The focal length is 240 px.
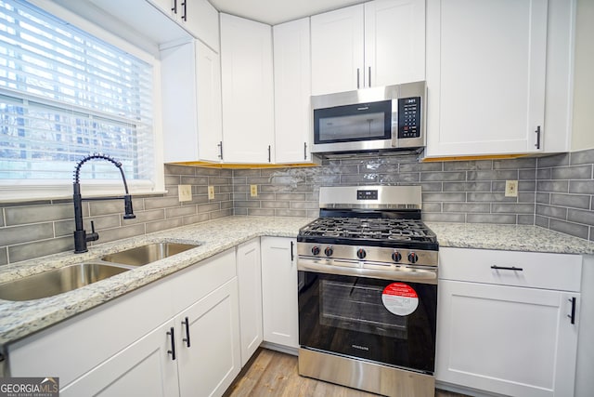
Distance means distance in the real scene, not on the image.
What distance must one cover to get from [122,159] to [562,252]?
2.44m

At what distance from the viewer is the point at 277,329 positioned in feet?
5.59

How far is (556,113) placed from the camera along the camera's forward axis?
1381mm

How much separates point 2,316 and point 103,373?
12.6 inches

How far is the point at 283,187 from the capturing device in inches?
88.9

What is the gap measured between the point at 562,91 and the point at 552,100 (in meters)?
0.06

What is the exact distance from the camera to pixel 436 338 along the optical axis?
139cm

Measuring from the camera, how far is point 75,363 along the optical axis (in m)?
0.69

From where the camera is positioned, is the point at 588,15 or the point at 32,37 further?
the point at 588,15

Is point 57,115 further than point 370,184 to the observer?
No

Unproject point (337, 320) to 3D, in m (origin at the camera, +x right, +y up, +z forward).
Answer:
(0.25, -0.74, 1.47)

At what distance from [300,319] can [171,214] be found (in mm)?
1173

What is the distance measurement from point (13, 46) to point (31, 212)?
0.71 metres

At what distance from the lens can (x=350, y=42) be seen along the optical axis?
1.67 meters

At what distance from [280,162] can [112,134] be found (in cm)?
108

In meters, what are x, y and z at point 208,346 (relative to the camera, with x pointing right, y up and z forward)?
(-0.45, -0.75, 1.21)

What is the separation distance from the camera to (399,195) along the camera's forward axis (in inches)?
73.8

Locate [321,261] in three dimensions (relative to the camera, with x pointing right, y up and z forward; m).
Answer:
(0.15, -0.38, 1.46)

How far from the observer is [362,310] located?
1410 millimetres

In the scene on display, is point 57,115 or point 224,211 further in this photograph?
point 224,211

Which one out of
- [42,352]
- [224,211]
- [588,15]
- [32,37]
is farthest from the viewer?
[224,211]

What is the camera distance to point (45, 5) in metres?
1.10

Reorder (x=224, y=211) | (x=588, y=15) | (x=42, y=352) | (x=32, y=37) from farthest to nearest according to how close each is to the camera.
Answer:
(x=224, y=211)
(x=588, y=15)
(x=32, y=37)
(x=42, y=352)
